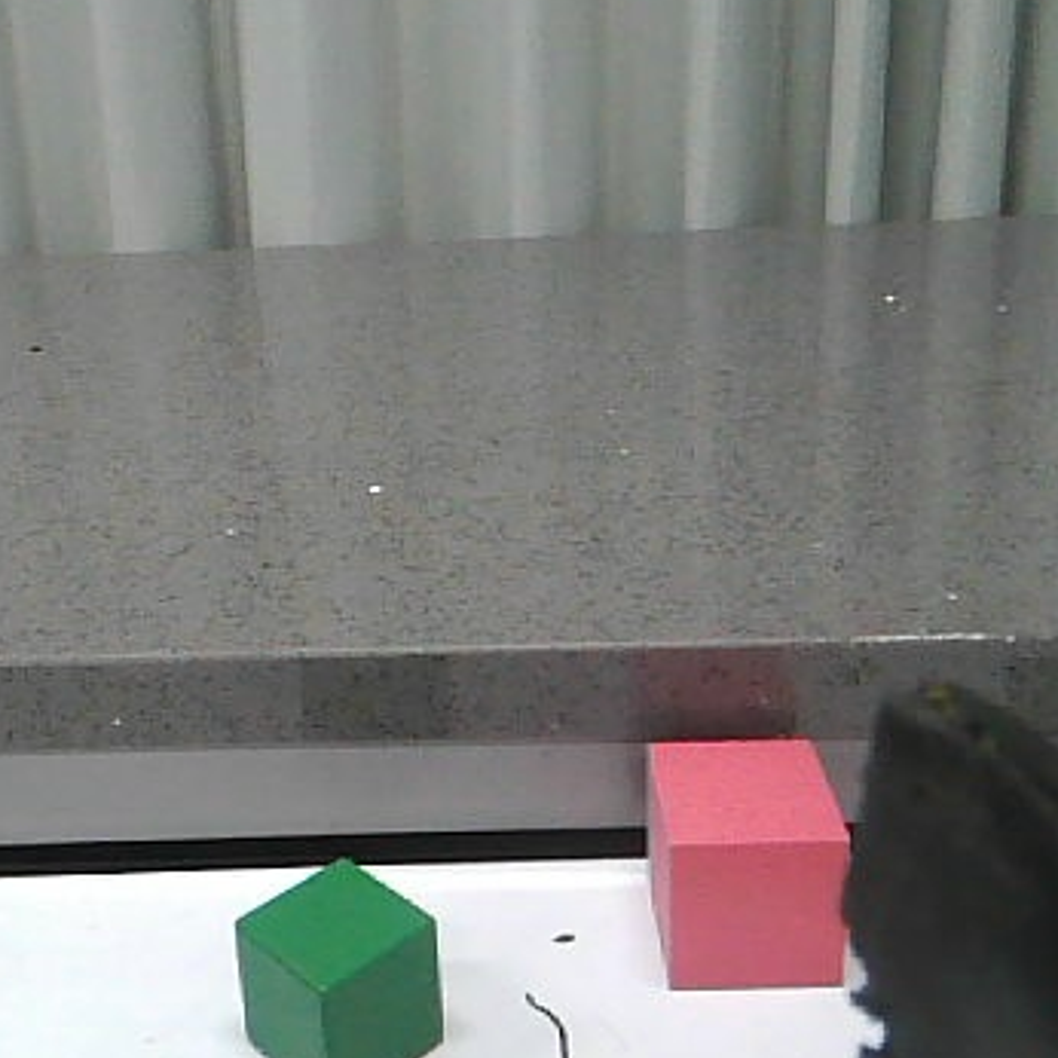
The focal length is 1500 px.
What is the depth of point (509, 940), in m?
0.549
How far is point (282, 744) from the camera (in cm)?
57.9
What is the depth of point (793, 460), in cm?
71.5
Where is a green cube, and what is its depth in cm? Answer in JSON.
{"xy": [337, 989], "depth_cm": 46.3}
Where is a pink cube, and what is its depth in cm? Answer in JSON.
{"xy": [747, 860], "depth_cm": 50.0}
